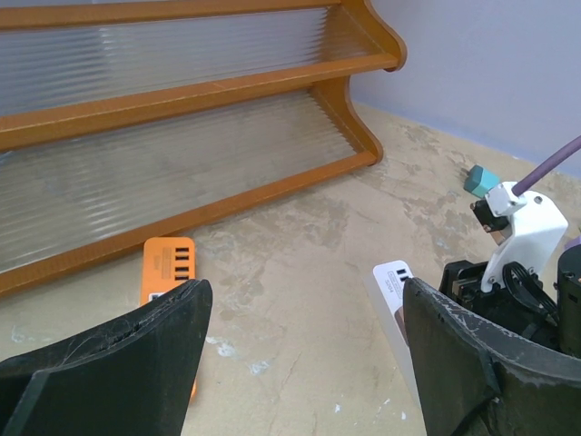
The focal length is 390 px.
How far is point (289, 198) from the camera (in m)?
0.51
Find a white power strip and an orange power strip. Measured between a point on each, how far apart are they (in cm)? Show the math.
White power strip: at (388, 274), depth ≈ 44.9 cm
Orange power strip: at (169, 252), depth ≈ 38.9 cm
Gap across the image ≈ 23.1 cm
Depth gap = 44.9 - 38.9 = 6.0 cm
Straight-line distance = √(gap across the image² + depth gap²) = √(23.1² + 6.0²) = 23.9 cm
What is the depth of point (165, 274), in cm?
37.6
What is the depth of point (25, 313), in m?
0.35
